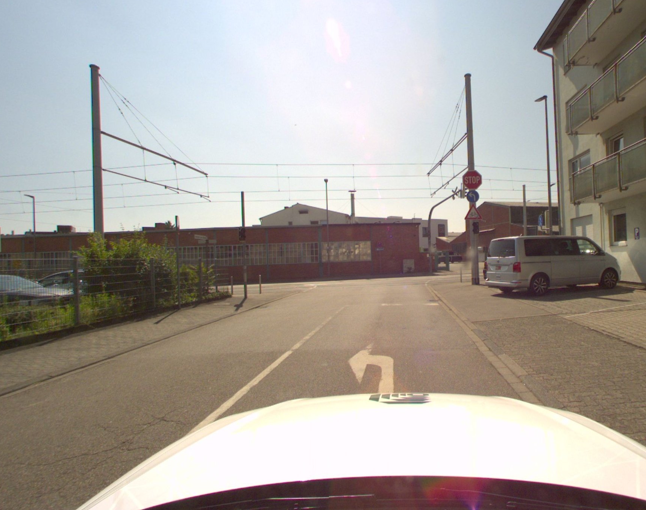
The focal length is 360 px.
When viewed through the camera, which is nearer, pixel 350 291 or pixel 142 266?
pixel 142 266

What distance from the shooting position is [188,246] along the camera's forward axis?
38734mm

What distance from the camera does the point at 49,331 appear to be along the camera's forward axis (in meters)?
8.67

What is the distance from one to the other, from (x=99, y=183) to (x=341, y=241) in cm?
2239

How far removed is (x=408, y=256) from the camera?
120ft

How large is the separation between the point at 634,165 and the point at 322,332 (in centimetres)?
1001

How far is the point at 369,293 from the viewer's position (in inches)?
638

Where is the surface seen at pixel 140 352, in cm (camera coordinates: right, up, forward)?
(-318, -173, 735)

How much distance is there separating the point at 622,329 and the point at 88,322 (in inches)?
442

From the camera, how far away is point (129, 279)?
12.0 meters

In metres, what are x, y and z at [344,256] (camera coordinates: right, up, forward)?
(2.37, -0.11, 36.54)

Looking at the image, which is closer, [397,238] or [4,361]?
[4,361]

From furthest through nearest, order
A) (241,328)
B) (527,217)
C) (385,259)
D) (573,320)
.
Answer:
(527,217) → (385,259) → (241,328) → (573,320)

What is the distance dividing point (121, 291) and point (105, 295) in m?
2.57

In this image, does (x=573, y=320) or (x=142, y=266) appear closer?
(x=573, y=320)

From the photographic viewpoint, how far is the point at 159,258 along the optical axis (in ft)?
43.0

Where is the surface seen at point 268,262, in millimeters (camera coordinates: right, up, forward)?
(-4939, -757, 37261)

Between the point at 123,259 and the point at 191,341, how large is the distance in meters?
5.47

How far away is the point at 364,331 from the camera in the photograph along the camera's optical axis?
296 inches

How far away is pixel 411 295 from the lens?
14605 mm

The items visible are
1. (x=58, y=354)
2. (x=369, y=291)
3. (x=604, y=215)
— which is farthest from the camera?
(x=369, y=291)

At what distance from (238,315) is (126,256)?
3.76m

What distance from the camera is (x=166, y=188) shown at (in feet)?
70.0
